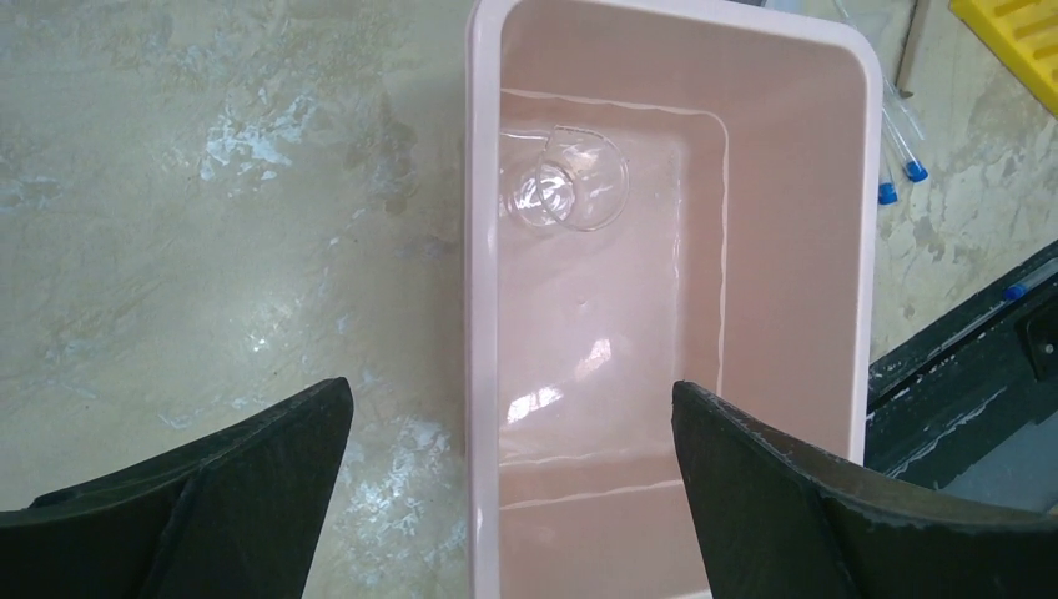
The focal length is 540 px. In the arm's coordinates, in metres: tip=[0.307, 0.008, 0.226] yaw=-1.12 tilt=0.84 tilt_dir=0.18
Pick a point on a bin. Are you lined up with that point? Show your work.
Bin: pixel (714, 96)
Going straight down, the gripper lands at: (465, 356)
Error right in the image ≈ 0.164 m
Error up in the image ≈ 0.145 m
Image right, in the arm's axes = (cos(yaw), sin(yaw)) = (cos(-1.12), sin(-1.12)) = (0.436, -0.900)
Image up, in the arm's axes = (-sin(yaw), cos(yaw)) = (0.900, 0.436)
Move = error right × image right + error up × image up = 0.164 × (0.436, -0.900) + 0.145 × (0.900, 0.436) = (0.202, -0.084) m
New position = tip + move = (0.307, 0.008) + (0.202, -0.084) = (0.509, -0.076) m
Distance to move = √(0.202² + (-0.084)²) = 0.219 m
Lined up (within 0.02 m)? 0.219 ≥ 0.02, so no
